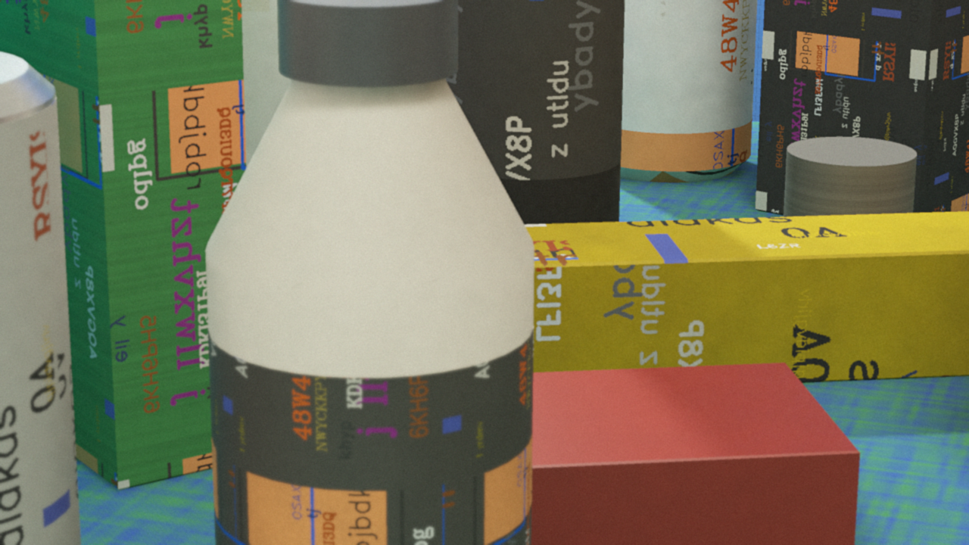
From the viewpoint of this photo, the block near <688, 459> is 0.45 m away.
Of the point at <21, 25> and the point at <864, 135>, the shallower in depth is the point at <21, 25>.
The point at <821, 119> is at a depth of 0.74 m.
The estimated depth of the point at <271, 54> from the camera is 0.57 m.
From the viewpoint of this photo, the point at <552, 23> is 0.63 m away.
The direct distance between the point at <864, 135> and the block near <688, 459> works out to 0.31 m.
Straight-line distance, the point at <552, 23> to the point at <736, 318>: 0.12 m.
